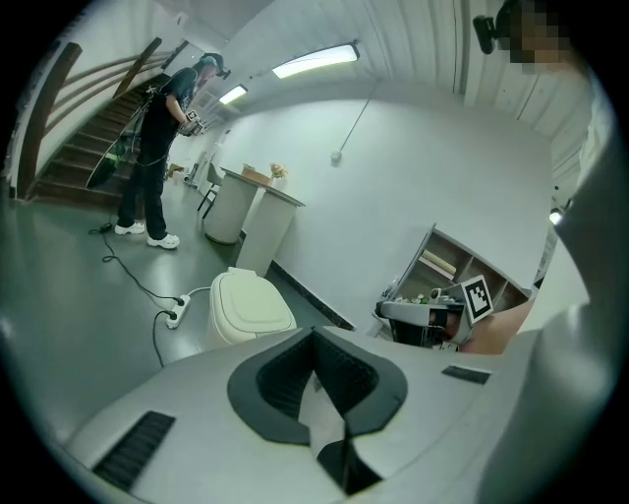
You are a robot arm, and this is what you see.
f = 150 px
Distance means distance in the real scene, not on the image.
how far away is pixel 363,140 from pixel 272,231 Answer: about 4.1 ft
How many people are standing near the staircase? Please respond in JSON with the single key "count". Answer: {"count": 1}
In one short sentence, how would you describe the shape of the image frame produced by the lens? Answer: The image has a rounded, fisheye appearance with dark corners.
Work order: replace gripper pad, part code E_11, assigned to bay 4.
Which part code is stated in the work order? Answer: E_11
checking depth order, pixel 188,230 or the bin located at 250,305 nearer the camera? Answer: the bin located at 250,305
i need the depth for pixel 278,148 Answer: about 5.9 ft
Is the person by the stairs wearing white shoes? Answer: Yes, the shoes are white.
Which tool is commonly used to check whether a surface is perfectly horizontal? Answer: A spirit level.
